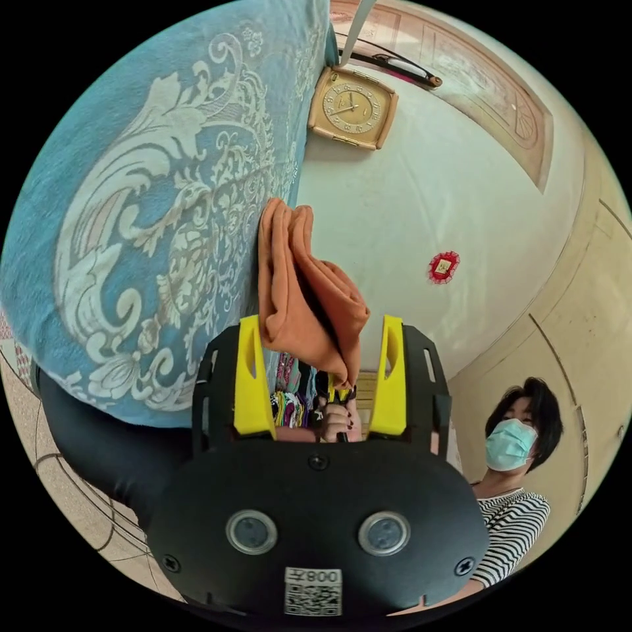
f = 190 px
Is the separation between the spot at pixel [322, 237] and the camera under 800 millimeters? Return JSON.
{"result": false}

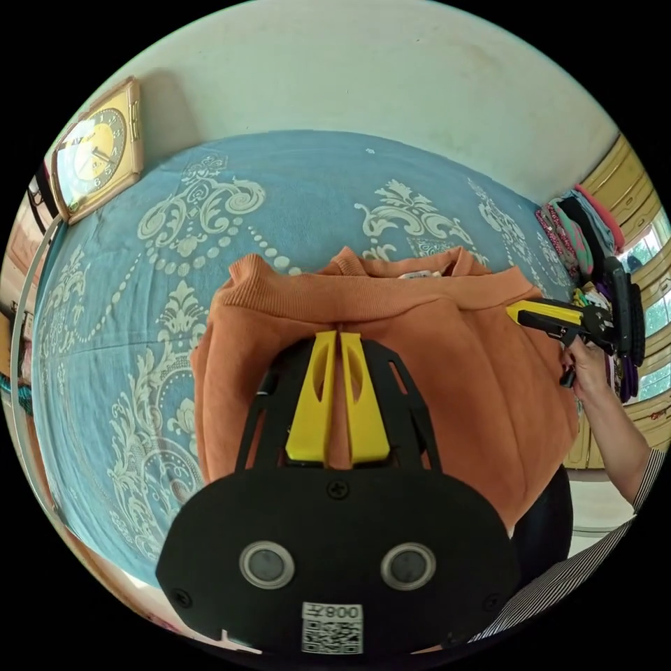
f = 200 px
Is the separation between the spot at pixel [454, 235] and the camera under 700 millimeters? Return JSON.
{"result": true}

